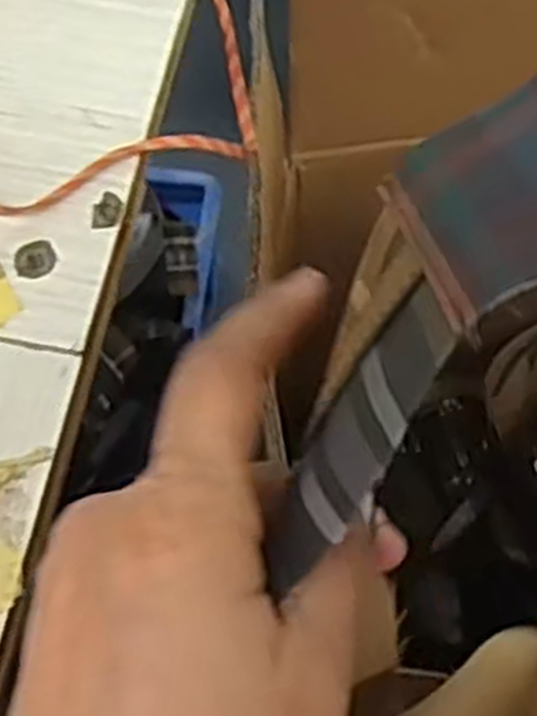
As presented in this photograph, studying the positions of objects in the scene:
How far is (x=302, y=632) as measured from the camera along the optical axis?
220 millimetres

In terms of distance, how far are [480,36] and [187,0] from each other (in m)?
0.375

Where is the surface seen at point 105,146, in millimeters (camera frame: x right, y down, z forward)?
(-51, -67, 340)

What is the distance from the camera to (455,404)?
1.127 metres

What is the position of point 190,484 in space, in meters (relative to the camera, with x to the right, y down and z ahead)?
(-0.016, 0.026, 0.220)

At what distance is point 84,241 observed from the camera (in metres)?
0.325

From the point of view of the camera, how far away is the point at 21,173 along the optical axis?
0.334m

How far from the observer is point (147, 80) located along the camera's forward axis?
34.8 cm

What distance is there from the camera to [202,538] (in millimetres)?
216

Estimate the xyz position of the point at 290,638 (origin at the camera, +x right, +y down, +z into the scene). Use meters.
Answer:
(0.005, 0.057, 0.218)

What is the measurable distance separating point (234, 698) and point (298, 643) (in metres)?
0.018

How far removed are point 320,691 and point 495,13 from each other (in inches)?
21.92

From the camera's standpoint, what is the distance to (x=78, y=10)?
0.359 meters

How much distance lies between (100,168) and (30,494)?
10.4 centimetres

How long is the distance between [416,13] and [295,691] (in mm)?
547

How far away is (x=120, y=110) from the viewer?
344mm

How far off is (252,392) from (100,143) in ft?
0.452

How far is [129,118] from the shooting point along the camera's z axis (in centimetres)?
34.3
